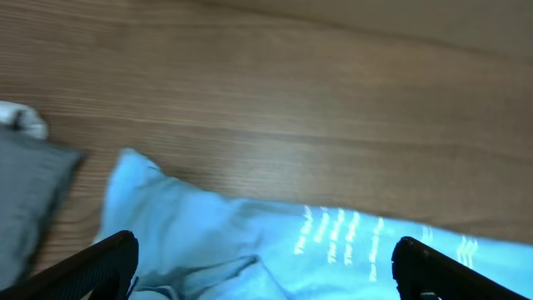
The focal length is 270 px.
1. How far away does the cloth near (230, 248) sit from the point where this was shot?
28.9 centimeters
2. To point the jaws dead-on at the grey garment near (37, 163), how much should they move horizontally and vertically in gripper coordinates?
left: 19.7 centimeters, down: 3.9 centimeters
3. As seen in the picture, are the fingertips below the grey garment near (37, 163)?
yes
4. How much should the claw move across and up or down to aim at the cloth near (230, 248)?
left: 3.9 centimeters, down: 14.9 centimeters
